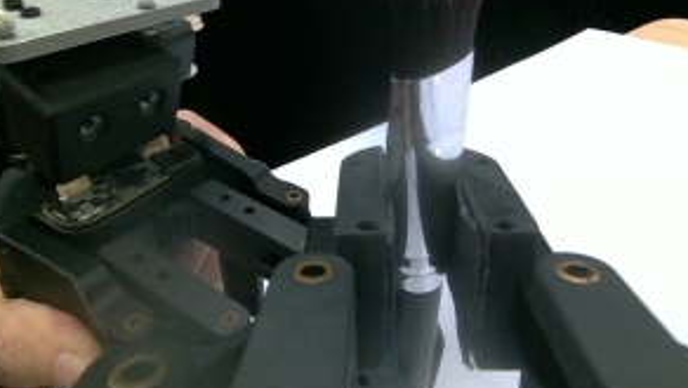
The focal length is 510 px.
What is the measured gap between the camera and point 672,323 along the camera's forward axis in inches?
9.20

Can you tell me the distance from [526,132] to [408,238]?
33.5cm

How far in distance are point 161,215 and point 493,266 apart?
0.378ft

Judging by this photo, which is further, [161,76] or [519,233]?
[161,76]

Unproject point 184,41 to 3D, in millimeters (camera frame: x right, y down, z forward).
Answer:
(-48, -47, 156)

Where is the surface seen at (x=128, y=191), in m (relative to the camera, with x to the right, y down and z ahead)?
(-0.062, -0.001, 0.152)

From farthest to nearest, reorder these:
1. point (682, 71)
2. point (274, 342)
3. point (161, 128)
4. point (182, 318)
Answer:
point (682, 71) > point (161, 128) > point (182, 318) > point (274, 342)

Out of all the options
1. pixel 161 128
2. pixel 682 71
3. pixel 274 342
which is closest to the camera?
pixel 274 342

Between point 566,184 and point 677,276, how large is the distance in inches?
3.73

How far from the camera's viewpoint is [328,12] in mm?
817

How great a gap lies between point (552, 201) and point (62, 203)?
276mm

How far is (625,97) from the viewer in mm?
389

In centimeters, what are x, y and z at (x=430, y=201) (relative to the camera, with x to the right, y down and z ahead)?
(1.4, 0.1, 8.4)

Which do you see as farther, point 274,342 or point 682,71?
point 682,71

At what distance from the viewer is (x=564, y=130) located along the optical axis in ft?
1.242

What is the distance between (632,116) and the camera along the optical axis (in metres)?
0.366

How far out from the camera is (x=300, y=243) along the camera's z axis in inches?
6.04

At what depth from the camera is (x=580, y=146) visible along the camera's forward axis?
35.7 centimetres

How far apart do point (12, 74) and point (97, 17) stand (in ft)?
0.081

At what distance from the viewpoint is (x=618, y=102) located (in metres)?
0.386

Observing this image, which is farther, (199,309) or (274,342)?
(199,309)

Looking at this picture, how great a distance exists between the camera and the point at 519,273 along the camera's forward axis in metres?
0.074

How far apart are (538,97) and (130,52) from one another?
1.213 ft
